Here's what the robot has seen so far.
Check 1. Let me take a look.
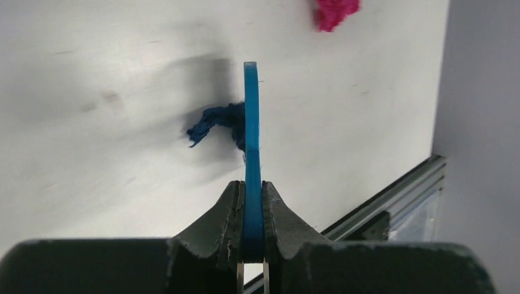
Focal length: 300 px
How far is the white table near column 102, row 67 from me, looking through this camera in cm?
19.0 centimetres
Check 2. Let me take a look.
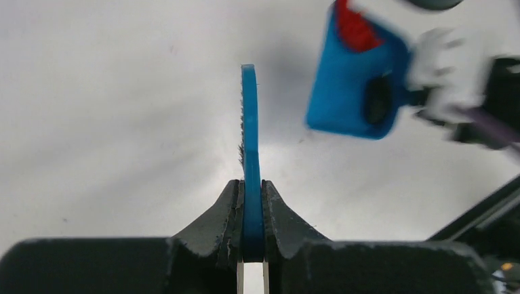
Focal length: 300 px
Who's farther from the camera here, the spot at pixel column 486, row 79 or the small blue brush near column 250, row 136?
The spot at pixel column 486, row 79
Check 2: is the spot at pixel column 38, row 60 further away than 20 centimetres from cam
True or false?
True
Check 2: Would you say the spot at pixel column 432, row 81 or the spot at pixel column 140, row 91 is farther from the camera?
The spot at pixel column 140, row 91
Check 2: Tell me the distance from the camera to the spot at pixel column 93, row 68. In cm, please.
35.0 centimetres
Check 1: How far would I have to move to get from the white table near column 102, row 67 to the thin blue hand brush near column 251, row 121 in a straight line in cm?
12.0 centimetres
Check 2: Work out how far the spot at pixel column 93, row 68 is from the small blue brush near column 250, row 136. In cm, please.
30.0 centimetres
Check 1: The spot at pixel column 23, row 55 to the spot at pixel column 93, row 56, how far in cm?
3.6 centimetres
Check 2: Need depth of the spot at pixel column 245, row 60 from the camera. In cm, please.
40.6 centimetres
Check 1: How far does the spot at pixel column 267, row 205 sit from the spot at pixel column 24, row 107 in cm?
16.2 centimetres
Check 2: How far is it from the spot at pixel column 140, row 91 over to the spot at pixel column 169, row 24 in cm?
9.5 centimetres
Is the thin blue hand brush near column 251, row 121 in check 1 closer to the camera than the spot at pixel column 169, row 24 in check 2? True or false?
True
